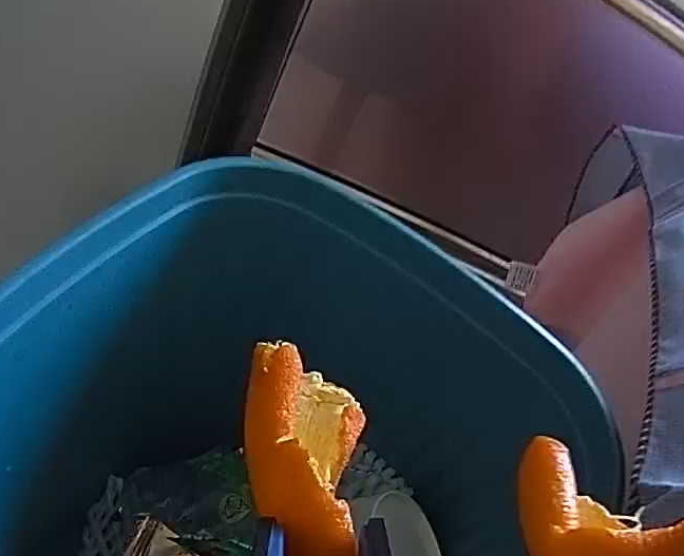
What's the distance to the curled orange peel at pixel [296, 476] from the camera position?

0.119 m

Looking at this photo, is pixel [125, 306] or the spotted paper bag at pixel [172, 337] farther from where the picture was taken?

I can't tell, because I don't see any spotted paper bag.

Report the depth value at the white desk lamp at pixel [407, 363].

I can't find the white desk lamp in this picture.

